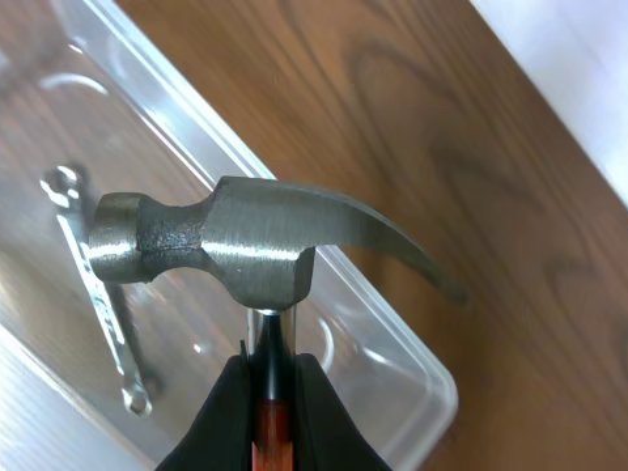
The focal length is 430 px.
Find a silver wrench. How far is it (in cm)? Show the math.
Position in the image: (63, 183)
Edge pixels: (56, 168), (150, 412)
Span in the image = √((150 - 56)² + (412 - 168)²) = 261 px
True span ≈ 17.3 cm
Depth = focal length × true span / span in the image = 430 × 17.3 / 261 = 28.5 cm
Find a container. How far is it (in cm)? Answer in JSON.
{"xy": [7, 89], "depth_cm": 26.9}
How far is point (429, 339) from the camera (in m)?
0.33
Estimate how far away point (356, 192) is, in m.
0.32
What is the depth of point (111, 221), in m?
0.07
